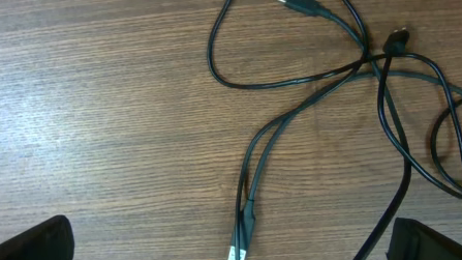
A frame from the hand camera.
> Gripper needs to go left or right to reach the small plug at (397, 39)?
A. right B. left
A.
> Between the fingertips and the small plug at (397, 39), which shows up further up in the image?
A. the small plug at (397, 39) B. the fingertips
A.
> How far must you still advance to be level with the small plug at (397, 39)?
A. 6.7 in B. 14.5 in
A.
